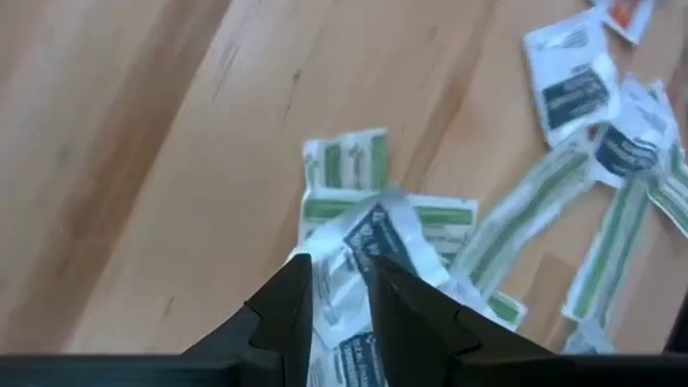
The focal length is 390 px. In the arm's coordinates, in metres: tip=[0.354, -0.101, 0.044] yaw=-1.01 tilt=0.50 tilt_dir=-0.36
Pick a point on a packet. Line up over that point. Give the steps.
Packet: pixel (357, 259)
Going straight down, the gripper lands at: (295, 254)
Error right in the image ≈ 0.021 m
Error up in the image ≈ -0.002 m
Image right, in the arm's axes = (cos(yaw), sin(yaw)) = (cos(-1.01), sin(-1.01)) = (0.532, -0.847)
Image up, in the arm's axes = (-sin(yaw), cos(yaw)) = (0.847, 0.532)
Move = error right × image right + error up × image up = 0.021 × (0.532, -0.847) + (-0.002) × (0.847, 0.532) = (0.009, -0.019) m
Target = tip + move = (0.354, -0.101) + (0.009, -0.019) = (0.363, -0.120) m
Length of the move = √(0.009² + (-0.019)²) = 0.021 m
Lined up before the move (within 0.02 m)? 0.021 ≥ 0.02, so no
